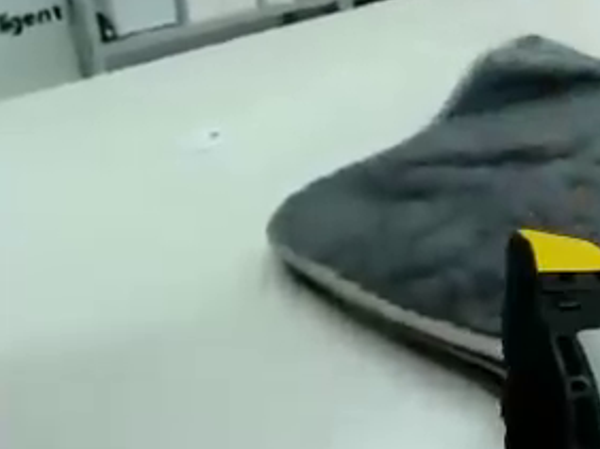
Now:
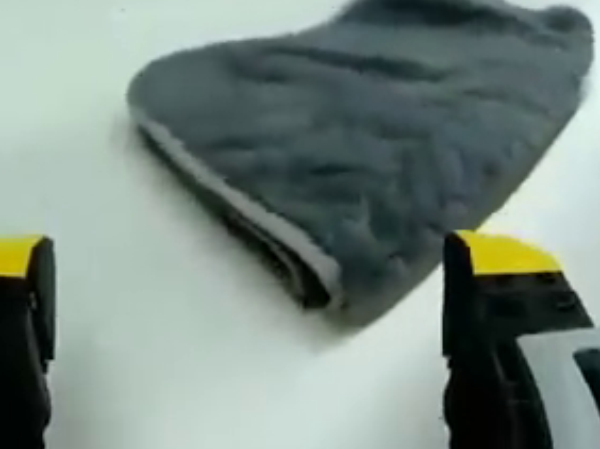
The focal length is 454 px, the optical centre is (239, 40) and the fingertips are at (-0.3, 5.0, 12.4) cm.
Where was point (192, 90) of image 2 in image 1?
[343, 222]
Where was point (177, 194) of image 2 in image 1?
[358, 333]
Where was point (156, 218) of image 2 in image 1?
[346, 362]
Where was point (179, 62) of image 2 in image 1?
[319, 194]
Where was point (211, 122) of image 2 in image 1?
[376, 252]
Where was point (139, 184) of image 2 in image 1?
[313, 329]
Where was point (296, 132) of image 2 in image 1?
[468, 247]
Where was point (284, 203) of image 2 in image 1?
[487, 322]
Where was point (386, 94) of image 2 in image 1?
[531, 184]
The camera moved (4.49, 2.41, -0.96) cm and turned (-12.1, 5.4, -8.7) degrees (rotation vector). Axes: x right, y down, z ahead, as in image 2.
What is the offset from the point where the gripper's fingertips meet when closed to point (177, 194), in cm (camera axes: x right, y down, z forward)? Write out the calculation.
Same point in image 1: (358, 333)
Lens distortion: too large to triangulate
Depth by eye ≈ 19.4 cm
Right of the camera ≈ -2.8 cm
Down from the camera ≈ 6.9 cm
Offset = (right, down, depth) − fingertips = (-2.8, 6.9, 19.4) − (-0.3, 5.0, 12.4) = (-2.5, 1.9, 7.0) cm
Would the fingertips close on that exact spot? no
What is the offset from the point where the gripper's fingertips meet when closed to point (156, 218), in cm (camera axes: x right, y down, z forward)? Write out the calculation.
Same point in image 1: (346, 362)
Lens distortion: too large to triangulate
Depth by eye ≈ 17.8 cm
Right of the camera ≈ -3.5 cm
Down from the camera ≈ 7.5 cm
Offset = (right, down, depth) − fingertips = (-3.5, 7.5, 17.8) − (-0.3, 5.0, 12.4) = (-3.2, 2.5, 5.4) cm
Would the fingertips close on that exact spot? no
